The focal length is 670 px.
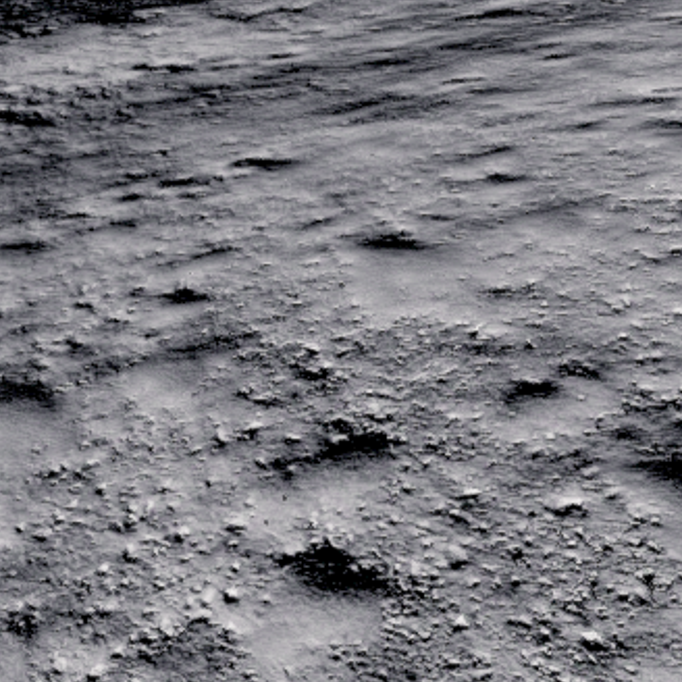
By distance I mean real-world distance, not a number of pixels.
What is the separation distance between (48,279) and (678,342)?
709 cm

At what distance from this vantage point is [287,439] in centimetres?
495

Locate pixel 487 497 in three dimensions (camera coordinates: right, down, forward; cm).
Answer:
(89, 96, 418)

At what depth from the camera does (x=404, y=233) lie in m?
7.49

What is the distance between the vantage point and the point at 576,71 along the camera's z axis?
11486 mm

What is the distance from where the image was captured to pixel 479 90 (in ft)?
38.4

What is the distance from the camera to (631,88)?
33.4 feet

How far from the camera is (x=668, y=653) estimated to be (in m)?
3.23

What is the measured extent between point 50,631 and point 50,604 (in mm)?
205

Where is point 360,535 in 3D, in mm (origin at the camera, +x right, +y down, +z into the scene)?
(111, 1185, 4104)

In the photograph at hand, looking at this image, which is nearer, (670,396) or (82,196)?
(670,396)

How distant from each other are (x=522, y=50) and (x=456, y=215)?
7638mm

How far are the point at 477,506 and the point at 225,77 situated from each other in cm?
1486

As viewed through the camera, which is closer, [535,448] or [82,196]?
[535,448]

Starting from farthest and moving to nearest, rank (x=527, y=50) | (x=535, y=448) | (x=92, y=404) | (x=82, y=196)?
1. (x=527, y=50)
2. (x=82, y=196)
3. (x=92, y=404)
4. (x=535, y=448)

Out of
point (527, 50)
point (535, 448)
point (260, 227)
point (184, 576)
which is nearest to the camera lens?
point (184, 576)

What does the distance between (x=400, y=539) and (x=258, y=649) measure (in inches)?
40.3

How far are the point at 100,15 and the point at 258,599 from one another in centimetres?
2940

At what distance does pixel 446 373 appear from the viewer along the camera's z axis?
5.27 meters

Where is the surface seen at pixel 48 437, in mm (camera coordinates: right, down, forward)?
(-2482, 816, 5514)

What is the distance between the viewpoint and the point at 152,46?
21181mm

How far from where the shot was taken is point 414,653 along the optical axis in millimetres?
3428

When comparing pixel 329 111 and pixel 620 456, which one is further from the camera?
pixel 329 111
